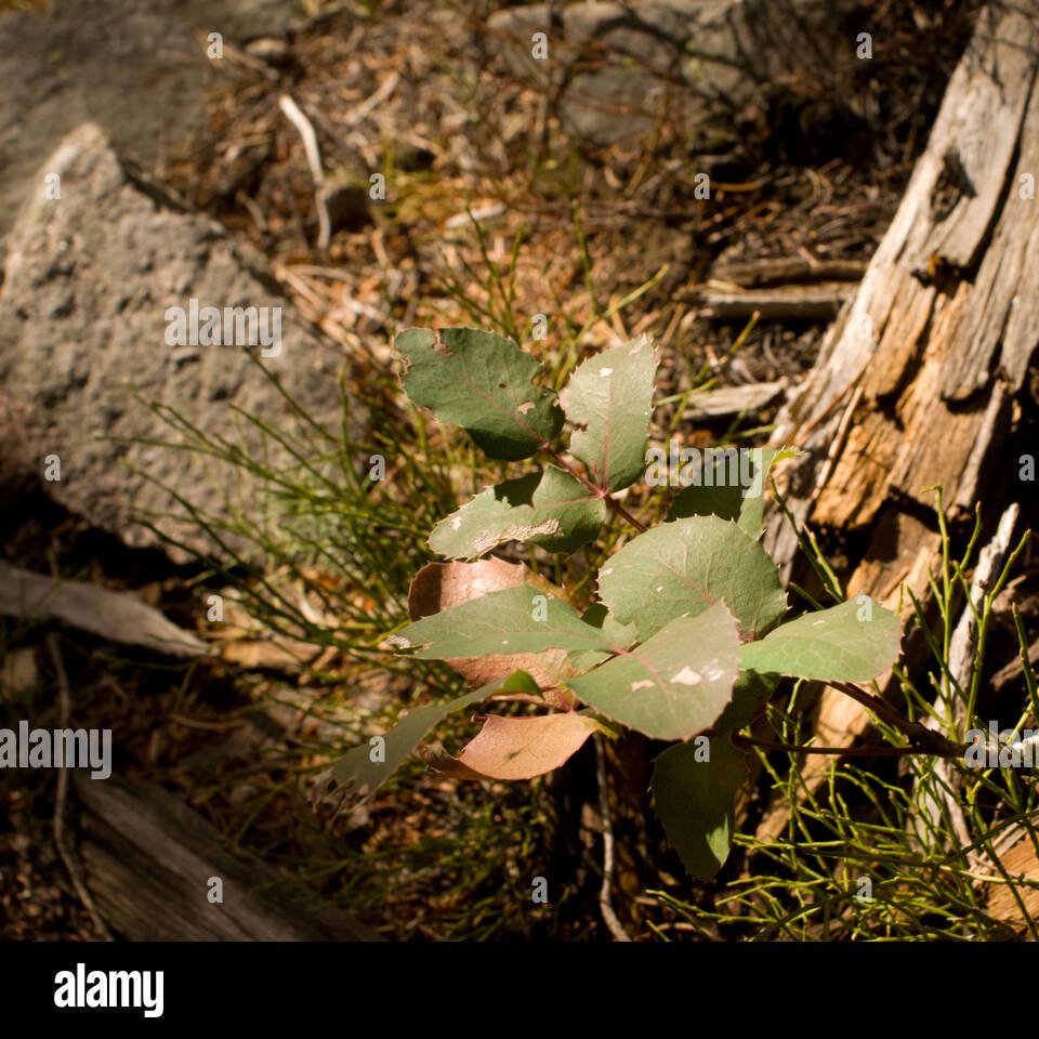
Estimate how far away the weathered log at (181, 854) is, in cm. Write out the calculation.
Edges: (73, 782), (379, 940)
True span: about 12.4 cm
Span in the image = sqrt((379 - 73)^2 + (940 - 782)^2) = 344 px
Focal length: about 1880 px
Depth = focal length * true span / span in the image = 1880 * 12.4 / 344 = 67.8 cm
